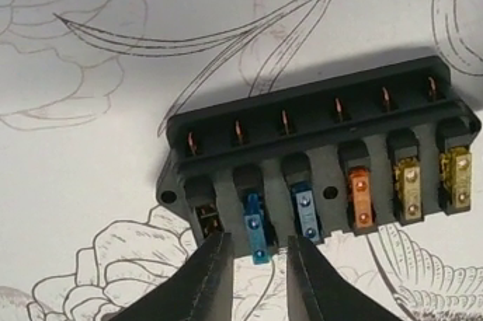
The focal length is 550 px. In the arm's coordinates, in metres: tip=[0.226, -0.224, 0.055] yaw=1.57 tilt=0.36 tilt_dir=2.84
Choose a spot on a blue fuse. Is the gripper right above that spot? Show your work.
Blue fuse: pixel (253, 201)
Spot straight below the gripper: (235, 196)
Offset right in the image ~ 0.006 m
Offset up in the image ~ -0.002 m
Image right, in the arm's axes = (cos(yaw), sin(yaw)) = (cos(1.57), sin(1.57)) = (0.001, 1.000)
Image up, in the arm's axes = (-sin(yaw), cos(yaw)) = (-1.000, 0.001)
Move = offset right * image right + offset up * image up = 0.006 * (0.001, 1.000) + (-0.002) * (-1.000, 0.001) = (0.002, 0.006) m
Target = tip + move = (0.226, -0.224) + (0.002, 0.006) = (0.228, -0.218) m
Length of the move = sqrt(0.002**2 + 0.006**2) = 0.006 m
Lined up (within 0.02 m)? 0.006 < 0.02, so yes
